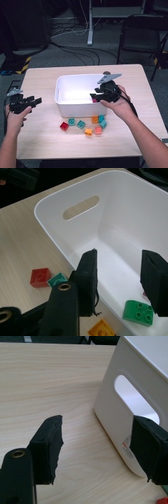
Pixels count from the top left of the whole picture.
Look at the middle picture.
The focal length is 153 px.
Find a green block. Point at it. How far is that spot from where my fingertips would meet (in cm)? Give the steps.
Where the fingertips would meet: pixel (118, 260), depth ≈ 11.2 cm
Green block: pixel (138, 312), depth ≈ 24.8 cm
Ahead = object depth − fingertip depth = 24.8 − 11.2 = 13.6 cm
Right of the fingertips ≈ 4.4 cm
Down from the fingertips ≈ 9.3 cm
Straight-line distance = √(ahead² + right² + down²) = √(13.6² + 4.4² + 9.3²) = 17.1 cm
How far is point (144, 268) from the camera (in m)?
0.09
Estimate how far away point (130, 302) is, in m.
0.26
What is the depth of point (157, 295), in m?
0.08
